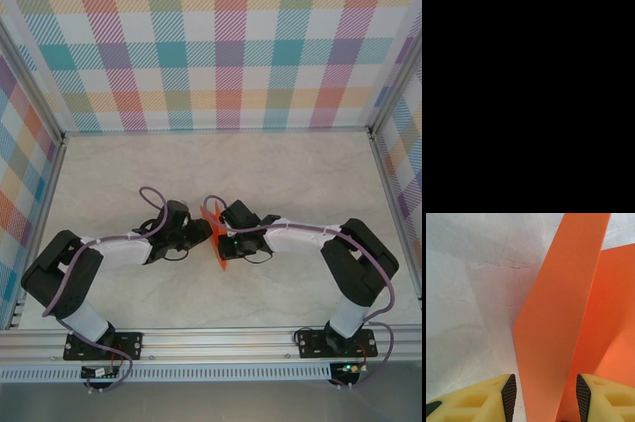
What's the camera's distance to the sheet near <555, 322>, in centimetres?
About 10.5 cm.
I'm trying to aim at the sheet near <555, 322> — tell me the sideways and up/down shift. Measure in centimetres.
It needs 0.6 cm right and 2.4 cm up.
